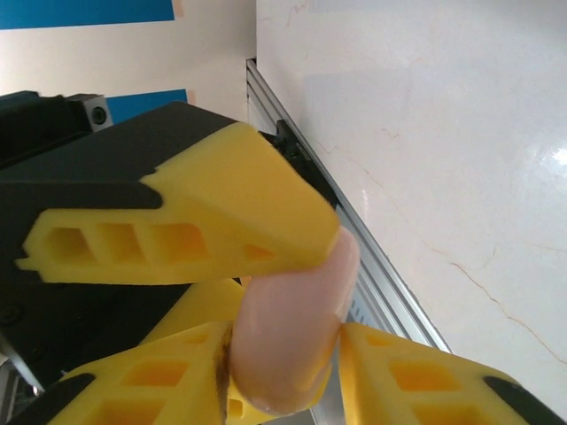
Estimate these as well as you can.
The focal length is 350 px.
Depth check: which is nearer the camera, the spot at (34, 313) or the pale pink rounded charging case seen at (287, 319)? pale pink rounded charging case seen at (287, 319)
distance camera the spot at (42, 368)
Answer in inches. 4.2
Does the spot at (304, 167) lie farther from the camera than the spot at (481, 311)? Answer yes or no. yes
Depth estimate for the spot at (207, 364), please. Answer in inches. 2.6
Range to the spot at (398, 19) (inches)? 9.7
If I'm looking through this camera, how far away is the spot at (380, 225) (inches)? 12.9
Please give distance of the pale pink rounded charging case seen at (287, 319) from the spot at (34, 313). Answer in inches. 3.1
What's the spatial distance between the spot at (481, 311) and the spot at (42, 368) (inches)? 9.4
